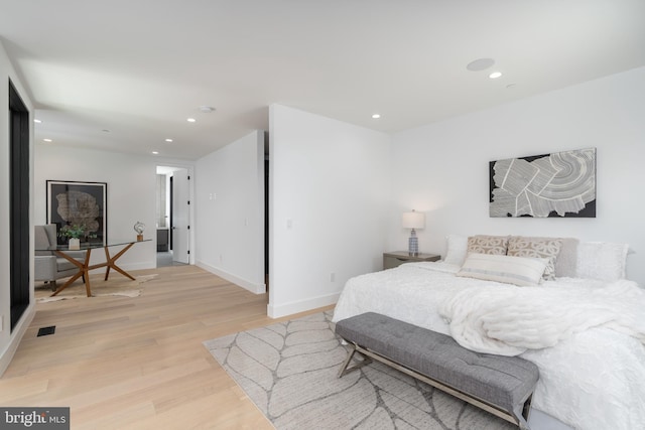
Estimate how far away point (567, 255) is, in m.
2.852
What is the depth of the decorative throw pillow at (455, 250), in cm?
369.7
